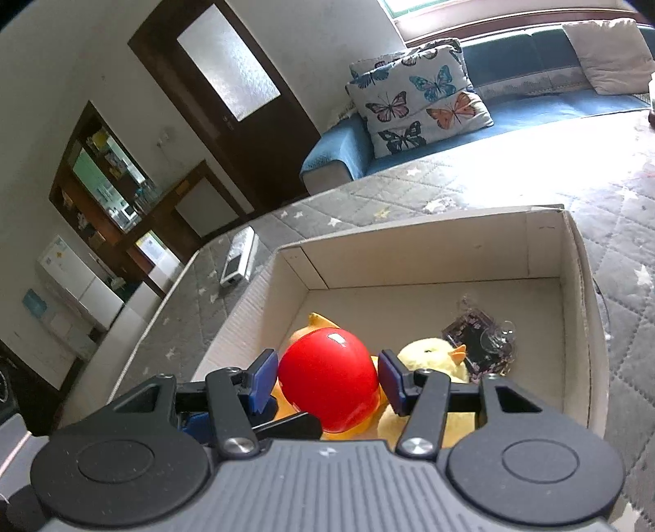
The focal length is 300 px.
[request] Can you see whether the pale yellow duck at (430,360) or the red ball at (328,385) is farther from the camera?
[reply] pale yellow duck
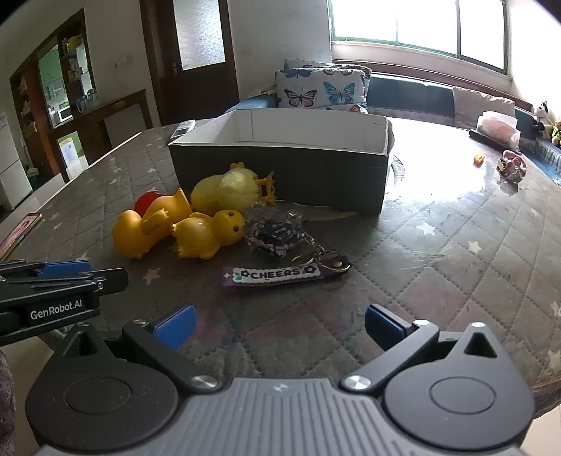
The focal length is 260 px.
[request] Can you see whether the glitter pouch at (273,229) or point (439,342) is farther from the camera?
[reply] glitter pouch at (273,229)
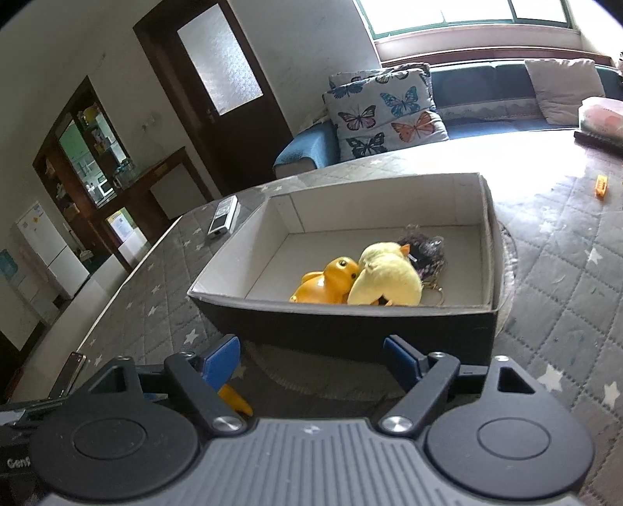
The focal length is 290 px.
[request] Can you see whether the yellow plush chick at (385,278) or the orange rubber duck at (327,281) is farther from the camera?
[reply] orange rubber duck
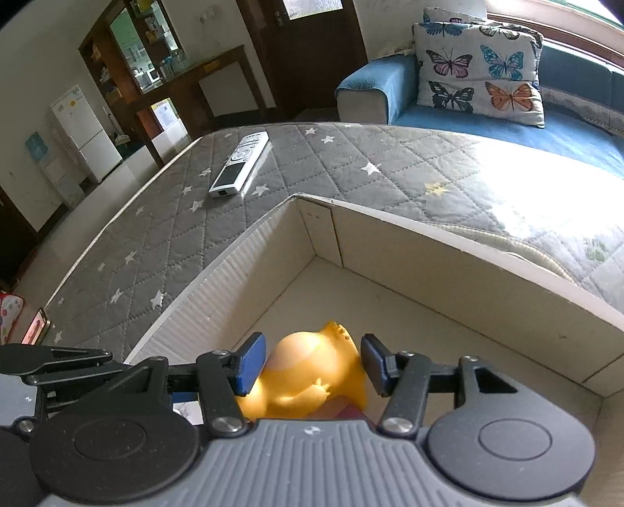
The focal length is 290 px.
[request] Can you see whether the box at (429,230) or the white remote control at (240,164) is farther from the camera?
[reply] white remote control
